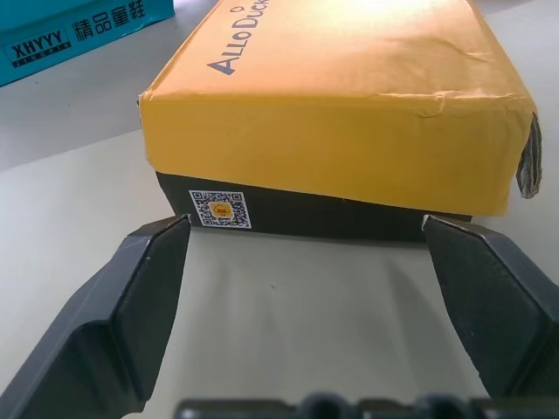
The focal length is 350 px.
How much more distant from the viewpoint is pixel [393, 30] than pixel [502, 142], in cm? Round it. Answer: 3
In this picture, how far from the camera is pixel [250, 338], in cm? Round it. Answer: 12
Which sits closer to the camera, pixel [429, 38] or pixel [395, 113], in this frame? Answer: pixel [395, 113]
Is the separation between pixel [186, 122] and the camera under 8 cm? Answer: No.
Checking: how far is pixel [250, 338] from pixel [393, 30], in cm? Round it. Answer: 13
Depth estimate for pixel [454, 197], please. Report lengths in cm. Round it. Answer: 11
